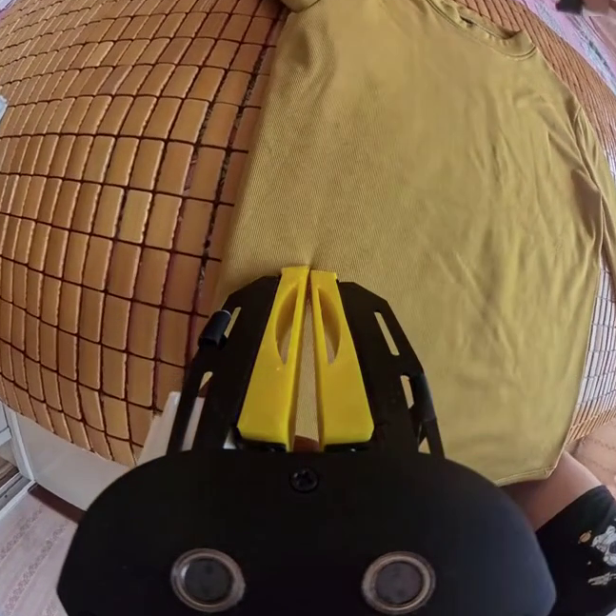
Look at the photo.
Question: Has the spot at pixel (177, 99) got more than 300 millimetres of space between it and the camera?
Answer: no

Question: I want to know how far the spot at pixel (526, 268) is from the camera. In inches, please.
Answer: 8.5 inches

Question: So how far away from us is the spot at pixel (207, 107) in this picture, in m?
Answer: 0.168 metres

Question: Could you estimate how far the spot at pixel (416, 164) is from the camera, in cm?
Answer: 19.1 centimetres

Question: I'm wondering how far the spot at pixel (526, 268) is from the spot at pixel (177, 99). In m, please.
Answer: 0.366 metres

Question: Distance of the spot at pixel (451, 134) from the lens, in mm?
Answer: 193 millimetres

